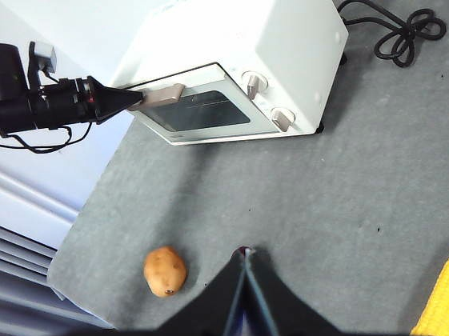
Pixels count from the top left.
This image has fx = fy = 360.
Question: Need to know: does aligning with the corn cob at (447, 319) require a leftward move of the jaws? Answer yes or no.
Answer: No.

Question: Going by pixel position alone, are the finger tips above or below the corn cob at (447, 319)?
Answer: Above.

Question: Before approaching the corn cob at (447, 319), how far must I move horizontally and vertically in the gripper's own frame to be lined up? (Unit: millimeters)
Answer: Right by 178 mm; down by 153 mm.

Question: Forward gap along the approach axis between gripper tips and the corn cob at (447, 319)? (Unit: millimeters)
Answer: 145 mm.

